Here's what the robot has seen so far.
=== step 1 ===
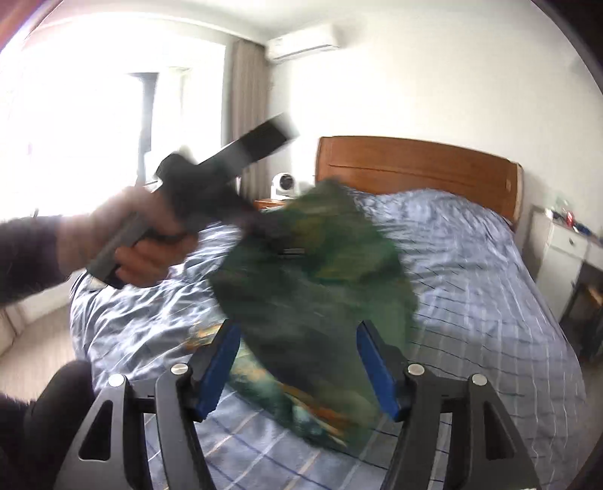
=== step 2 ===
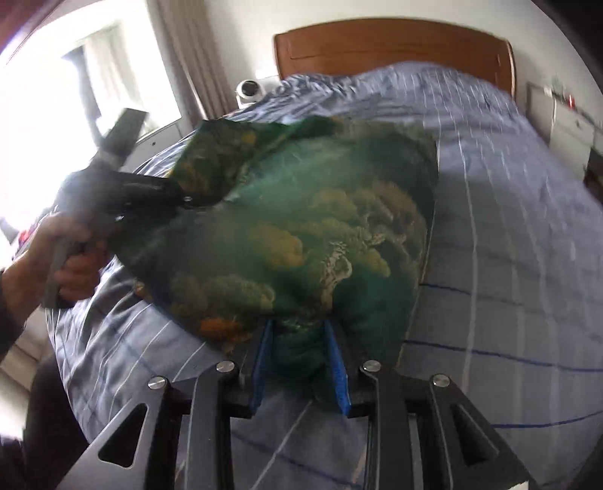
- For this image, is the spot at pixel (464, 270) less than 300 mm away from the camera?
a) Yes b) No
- a
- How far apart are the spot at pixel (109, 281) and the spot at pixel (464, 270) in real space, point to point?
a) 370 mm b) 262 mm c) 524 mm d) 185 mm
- a
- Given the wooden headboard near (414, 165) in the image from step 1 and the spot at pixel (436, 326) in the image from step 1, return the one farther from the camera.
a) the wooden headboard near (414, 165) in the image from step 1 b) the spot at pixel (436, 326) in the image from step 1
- a
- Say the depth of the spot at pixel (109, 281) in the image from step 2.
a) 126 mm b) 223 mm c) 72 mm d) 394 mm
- b
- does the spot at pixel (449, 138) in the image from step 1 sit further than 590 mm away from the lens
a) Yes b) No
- a
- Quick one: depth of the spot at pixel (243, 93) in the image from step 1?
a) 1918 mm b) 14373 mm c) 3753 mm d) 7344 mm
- a
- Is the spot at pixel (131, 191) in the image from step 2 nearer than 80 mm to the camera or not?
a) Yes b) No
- b
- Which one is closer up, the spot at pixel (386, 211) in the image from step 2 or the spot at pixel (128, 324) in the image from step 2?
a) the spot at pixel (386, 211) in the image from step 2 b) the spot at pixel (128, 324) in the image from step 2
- a
